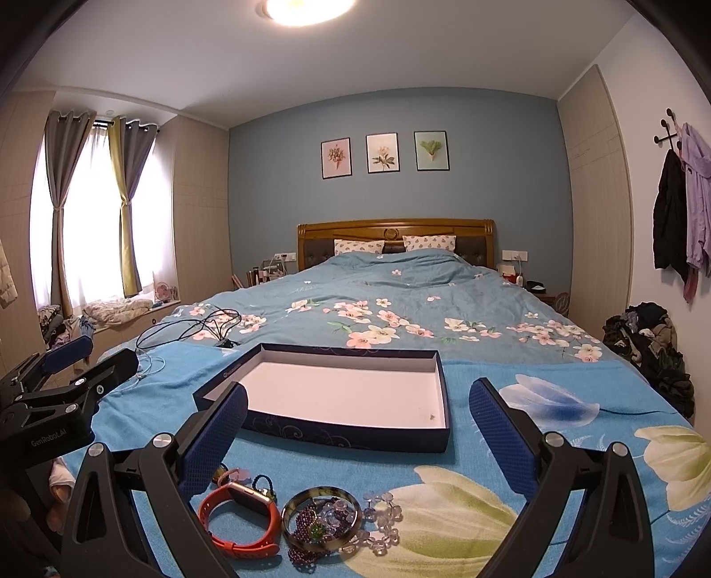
The range from the camera to the shallow dark-blue box @ (x=338, y=434) is 0.25 metres.
The camera is separated from the spot at (x=215, y=193) by 2.53 metres.
In camera coordinates, the orange-strapped watch @ (x=240, y=518) has a depth of 0.16 metres.
Comparing the spot at (x=454, y=496) and the spot at (x=278, y=82), the more distant object is the spot at (x=278, y=82).
The distance between the camera and the spot at (x=223, y=360) comes out to 0.44 metres.
From the lens, the spot at (x=338, y=187) is about 2.40 metres away.
The distance between the lens and the spot at (x=340, y=147) is 2.29 metres.
The camera is separated from the spot at (x=530, y=149) by 1.82 metres.
